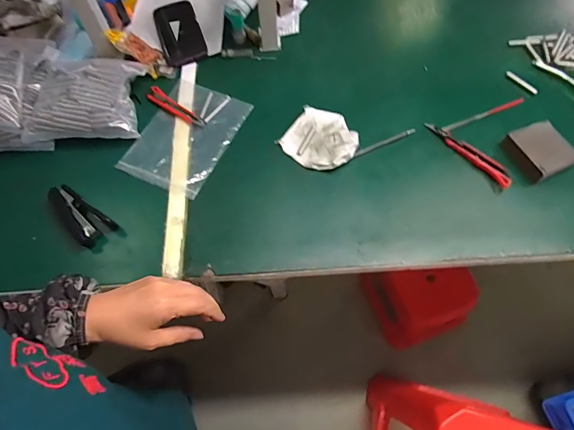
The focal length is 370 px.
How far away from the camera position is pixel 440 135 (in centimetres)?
60.5

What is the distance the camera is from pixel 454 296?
40.50 inches

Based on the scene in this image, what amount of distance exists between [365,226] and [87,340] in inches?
14.57

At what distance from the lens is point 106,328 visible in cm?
34.7

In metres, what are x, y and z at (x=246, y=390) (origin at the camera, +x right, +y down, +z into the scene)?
(-0.131, 0.564, 1.185)

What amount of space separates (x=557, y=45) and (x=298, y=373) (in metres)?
1.073

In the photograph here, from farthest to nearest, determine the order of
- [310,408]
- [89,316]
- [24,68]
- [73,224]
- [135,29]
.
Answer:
1. [310,408]
2. [135,29]
3. [24,68]
4. [73,224]
5. [89,316]

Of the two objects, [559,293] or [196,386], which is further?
[196,386]

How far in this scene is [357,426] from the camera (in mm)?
1112

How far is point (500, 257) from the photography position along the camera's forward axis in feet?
1.684

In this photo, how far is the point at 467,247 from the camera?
1.730ft

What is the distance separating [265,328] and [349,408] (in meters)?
0.358

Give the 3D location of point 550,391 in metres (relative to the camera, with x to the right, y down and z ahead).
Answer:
(0.761, 0.510, 1.084)

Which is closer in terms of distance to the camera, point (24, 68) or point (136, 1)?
point (24, 68)

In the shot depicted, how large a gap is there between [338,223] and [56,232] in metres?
0.429

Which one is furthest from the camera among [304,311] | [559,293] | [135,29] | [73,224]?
[304,311]

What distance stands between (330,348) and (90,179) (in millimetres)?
914

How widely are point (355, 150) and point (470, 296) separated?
651 millimetres

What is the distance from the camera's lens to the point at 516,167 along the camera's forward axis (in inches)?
22.73

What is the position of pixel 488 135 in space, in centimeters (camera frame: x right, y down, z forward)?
(32.6, -12.9, 60.6)

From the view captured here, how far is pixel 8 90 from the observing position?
1.925ft

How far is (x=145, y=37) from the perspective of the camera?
757 mm
